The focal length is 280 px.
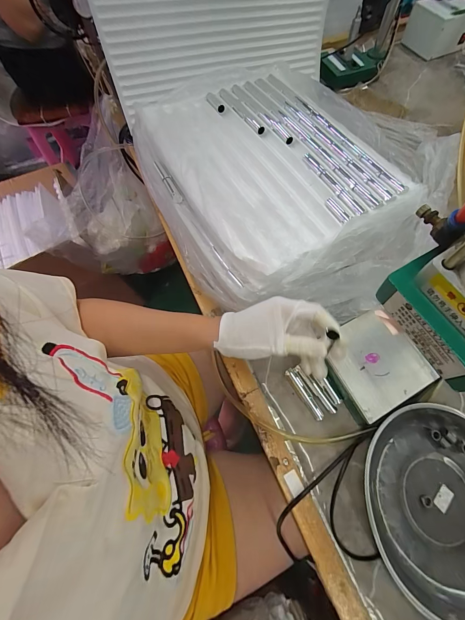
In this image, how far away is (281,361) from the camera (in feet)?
1.44

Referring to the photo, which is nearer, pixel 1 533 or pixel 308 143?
pixel 1 533

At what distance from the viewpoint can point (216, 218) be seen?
38.1 centimetres

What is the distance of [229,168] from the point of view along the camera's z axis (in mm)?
442

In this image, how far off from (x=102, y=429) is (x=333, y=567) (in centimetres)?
29.5

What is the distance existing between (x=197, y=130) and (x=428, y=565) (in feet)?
2.30

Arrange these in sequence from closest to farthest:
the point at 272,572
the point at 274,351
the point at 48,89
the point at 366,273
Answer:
the point at 274,351 → the point at 366,273 → the point at 272,572 → the point at 48,89

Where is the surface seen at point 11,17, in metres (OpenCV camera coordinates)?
(-0.614, -0.820, 0.743)

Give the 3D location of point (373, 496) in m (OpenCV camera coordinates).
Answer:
(0.179, 0.228, 0.373)

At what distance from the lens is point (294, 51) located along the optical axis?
0.58 metres

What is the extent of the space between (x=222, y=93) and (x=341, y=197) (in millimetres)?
344

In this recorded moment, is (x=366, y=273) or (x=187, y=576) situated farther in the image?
(x=187, y=576)

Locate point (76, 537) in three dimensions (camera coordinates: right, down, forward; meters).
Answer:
(-0.105, 0.153, 0.234)

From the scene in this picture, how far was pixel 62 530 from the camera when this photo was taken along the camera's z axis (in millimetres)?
226

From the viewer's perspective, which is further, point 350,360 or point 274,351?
point 350,360

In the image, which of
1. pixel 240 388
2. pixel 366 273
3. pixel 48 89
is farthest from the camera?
pixel 48 89

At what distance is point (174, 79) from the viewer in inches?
21.69

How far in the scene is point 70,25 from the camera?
57.1 centimetres

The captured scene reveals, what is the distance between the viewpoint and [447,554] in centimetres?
35.1

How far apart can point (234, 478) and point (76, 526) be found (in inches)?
13.66

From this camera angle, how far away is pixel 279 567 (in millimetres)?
479

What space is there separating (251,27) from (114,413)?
2.464 feet

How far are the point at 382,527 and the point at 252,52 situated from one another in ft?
2.86
